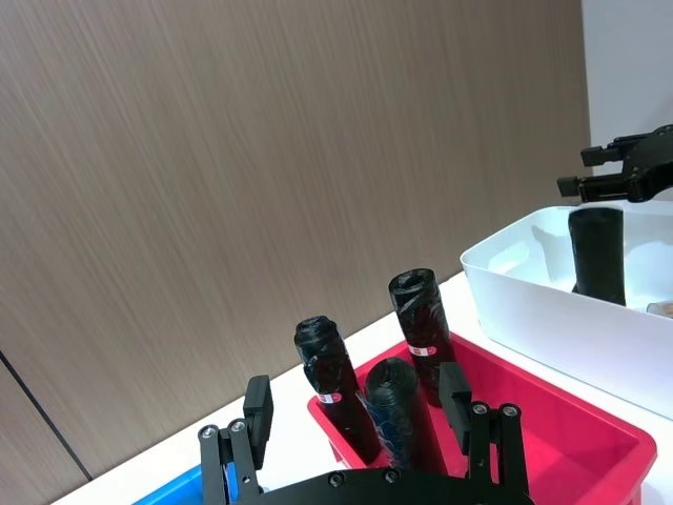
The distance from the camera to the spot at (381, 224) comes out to 0.640 m.
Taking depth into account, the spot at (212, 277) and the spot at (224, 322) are 0.065 m apart.
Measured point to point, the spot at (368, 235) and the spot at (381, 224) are 0.027 m apart.
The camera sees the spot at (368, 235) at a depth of 0.632 m.
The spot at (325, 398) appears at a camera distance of 0.382 m.
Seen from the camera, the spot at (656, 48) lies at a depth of 0.678 m.
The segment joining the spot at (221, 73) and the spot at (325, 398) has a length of 0.389 m.
